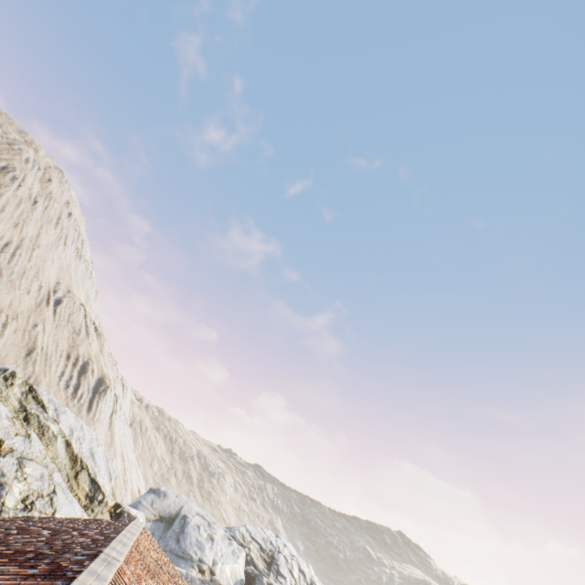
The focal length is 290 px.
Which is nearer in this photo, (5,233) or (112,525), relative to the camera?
(112,525)

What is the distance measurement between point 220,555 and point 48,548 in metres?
18.9

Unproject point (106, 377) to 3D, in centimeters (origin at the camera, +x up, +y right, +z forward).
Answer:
(-1303, -2836, 4459)

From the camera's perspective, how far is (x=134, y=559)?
7277 millimetres

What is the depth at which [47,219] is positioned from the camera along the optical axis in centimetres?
5331

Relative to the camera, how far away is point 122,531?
28.5 ft

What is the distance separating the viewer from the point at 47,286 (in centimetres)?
4491

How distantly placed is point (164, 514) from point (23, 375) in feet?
76.3

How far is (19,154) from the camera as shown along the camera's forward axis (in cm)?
5200

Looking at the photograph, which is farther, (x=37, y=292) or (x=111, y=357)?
(x=111, y=357)

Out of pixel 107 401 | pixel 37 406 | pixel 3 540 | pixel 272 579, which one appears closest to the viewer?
pixel 3 540

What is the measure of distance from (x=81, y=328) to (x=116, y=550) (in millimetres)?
51224

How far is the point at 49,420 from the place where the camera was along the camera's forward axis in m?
15.7

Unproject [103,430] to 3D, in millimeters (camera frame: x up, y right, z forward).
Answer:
(-18151, -24905, 38594)

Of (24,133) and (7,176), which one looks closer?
(7,176)

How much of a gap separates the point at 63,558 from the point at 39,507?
9374mm

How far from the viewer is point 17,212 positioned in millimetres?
44438

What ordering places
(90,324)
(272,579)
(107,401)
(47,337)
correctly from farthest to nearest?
(90,324) → (107,401) → (47,337) → (272,579)

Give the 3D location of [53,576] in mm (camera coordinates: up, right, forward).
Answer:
(-4401, -3706, 4535)

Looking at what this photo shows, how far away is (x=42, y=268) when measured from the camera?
45.8 meters

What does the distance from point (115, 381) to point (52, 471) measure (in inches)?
1592

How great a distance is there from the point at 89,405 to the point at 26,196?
36.7 m

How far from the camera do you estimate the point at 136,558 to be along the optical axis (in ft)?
25.2
